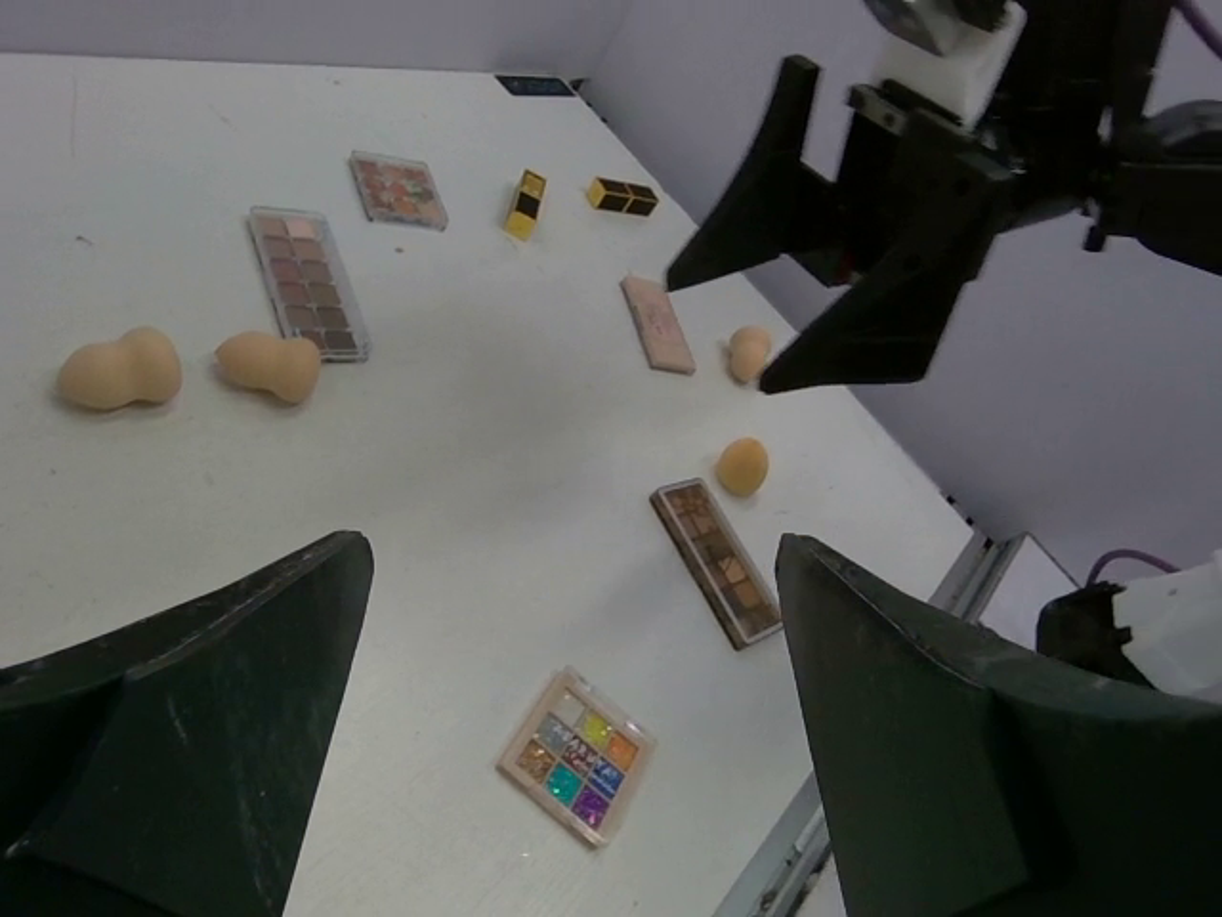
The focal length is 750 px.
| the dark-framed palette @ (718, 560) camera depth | 55 centimeters |
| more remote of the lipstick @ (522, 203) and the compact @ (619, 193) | the compact |
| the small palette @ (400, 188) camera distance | 61 centimeters |
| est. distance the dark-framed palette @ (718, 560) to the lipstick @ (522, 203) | 35 centimeters |
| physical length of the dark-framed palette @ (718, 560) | 13 centimeters |
